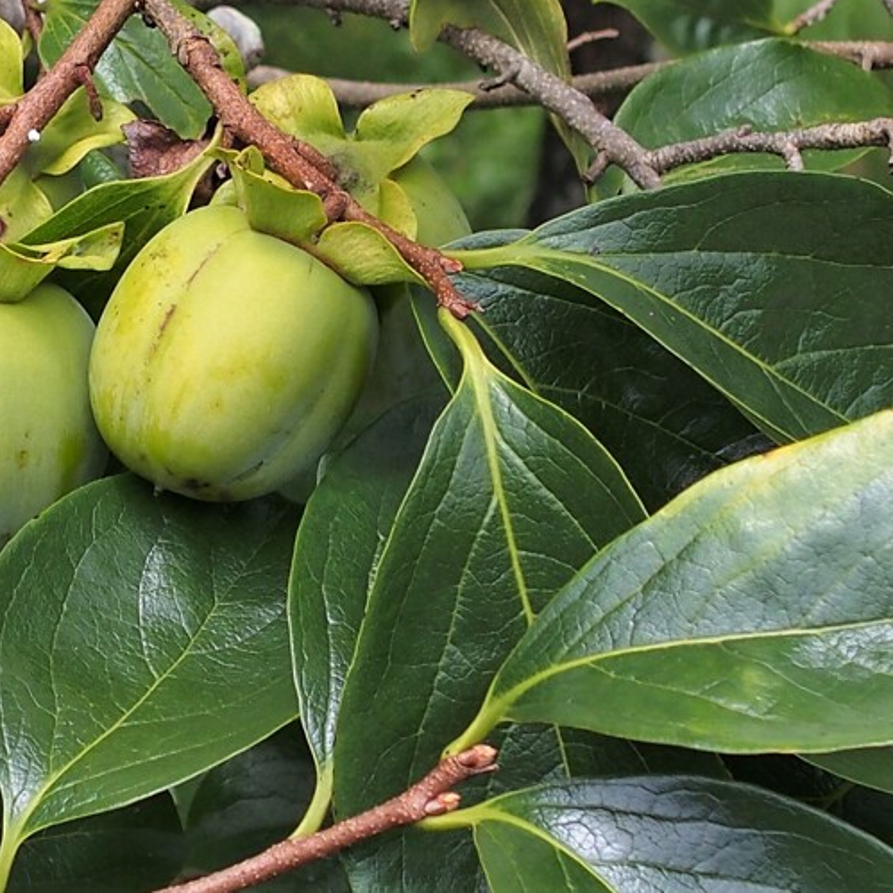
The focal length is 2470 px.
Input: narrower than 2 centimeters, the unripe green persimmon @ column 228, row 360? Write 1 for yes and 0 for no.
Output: 0
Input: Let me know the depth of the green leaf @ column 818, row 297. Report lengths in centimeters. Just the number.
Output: 46.1
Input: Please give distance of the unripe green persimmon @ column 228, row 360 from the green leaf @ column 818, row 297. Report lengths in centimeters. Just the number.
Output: 11.1
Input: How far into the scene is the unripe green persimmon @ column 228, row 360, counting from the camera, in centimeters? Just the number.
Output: 45.5
